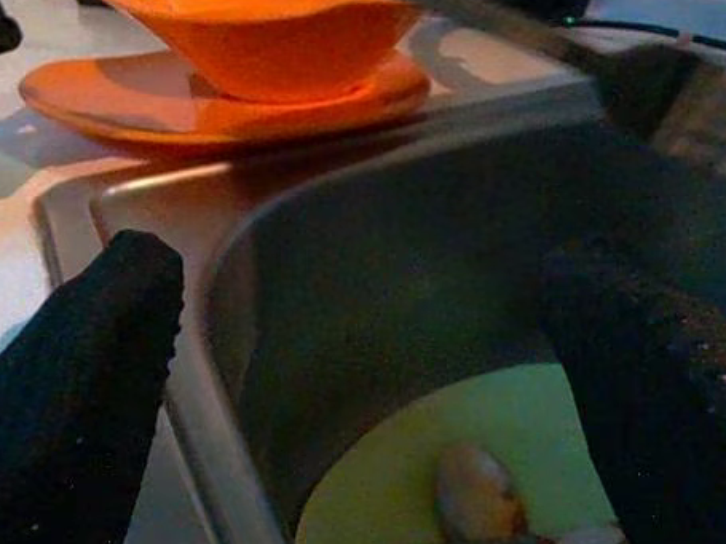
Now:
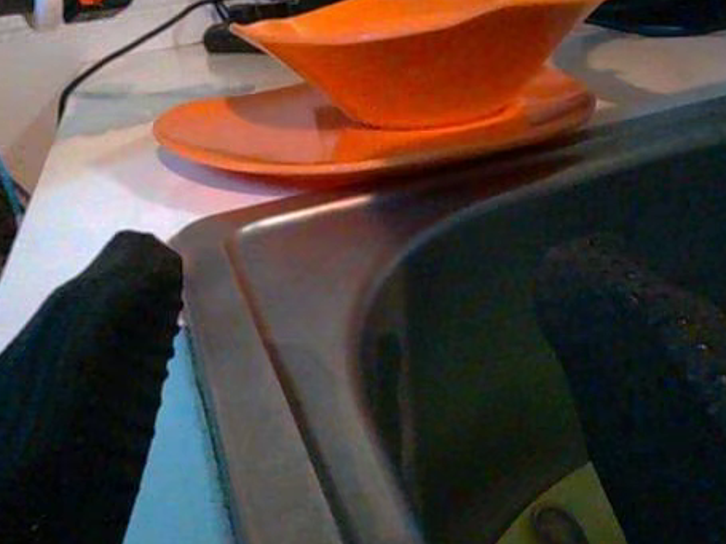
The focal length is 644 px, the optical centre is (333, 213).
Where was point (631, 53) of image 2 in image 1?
[475, 43]
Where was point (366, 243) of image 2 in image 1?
[219, 208]
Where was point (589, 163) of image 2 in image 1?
[420, 143]
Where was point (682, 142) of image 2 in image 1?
[498, 129]
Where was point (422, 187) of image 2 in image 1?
[274, 159]
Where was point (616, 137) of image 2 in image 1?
[446, 122]
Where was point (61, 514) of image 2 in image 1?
on the gripper
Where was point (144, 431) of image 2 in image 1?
on the gripper
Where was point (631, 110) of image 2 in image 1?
[462, 98]
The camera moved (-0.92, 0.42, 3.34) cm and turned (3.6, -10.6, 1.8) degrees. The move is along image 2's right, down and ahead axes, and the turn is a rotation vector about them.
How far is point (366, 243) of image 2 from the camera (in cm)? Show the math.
In image 1: (219, 208)
Lens distortion: small
With the camera's turn undone = (219, 208) rotated by (-3.6, 10.6, -1.8) degrees = (340, 250)
Shift in x = 340 − 366 = -26 px
Pixels from centre = 340 − 333 = 7 px
Depth = (focal length × move right − pixels from centre × move ahead) ÷ shift = (644 × (-0.92) − 7 × 3.34) ÷ (-26) = (-592.48 − 23.38) ÷ (-26) = -615.86 ÷ (-26) = 23.7 cm
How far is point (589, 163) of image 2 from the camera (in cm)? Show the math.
In image 1: (420, 143)
Lens distortion: small
With the camera's turn undone = (420, 143) rotated by (-3.6, 10.6, -1.8) degrees = (543, 177)
Shift in x = 543 − 589 = -46 px
Pixels from centre = 543 − 333 = 210 px
Depth = (focal length × move right − pixels from centre × move ahead) ÷ shift = (644 × (-0.92) − 210 × 3.34) ÷ (-46) = (-592.48 − 701.4) ÷ (-46) = -1293.88 ÷ (-46) = 28.1 cm
